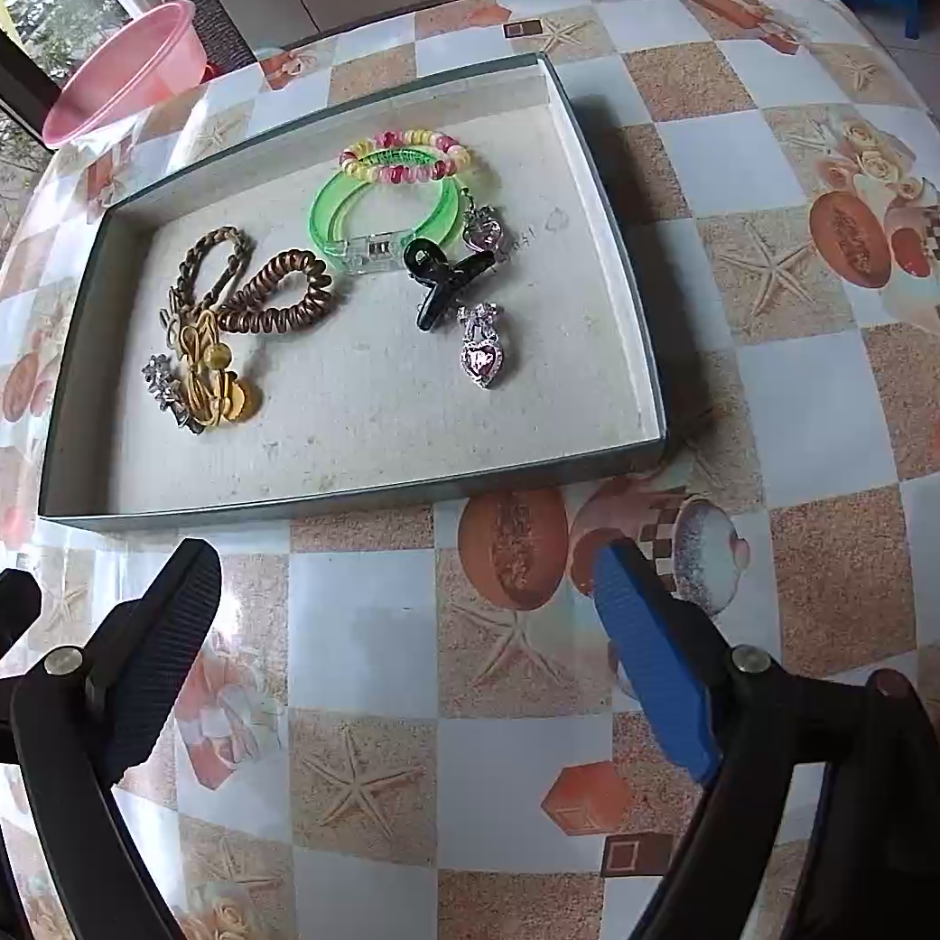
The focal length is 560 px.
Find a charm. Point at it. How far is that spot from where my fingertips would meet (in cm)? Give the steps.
Where the fingertips would meet: pixel (409, 554), depth ≈ 12.9 cm
Charm: pixel (482, 357), depth ≈ 22.0 cm
Ahead = object depth − fingertip depth = 22.0 − 12.9 = 9.1 cm
Right of the fingertips ≈ 3.0 cm
Down from the fingertips ≈ -5.4 cm
Distance = √(ahead² + right² + down²) = √(9.1² + 3.0² + (-5.4)²) = 11.0 cm
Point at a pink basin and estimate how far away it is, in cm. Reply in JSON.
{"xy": [156, 59], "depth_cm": 73.3}
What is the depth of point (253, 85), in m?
0.38
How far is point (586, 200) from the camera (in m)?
0.23
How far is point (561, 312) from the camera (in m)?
0.22
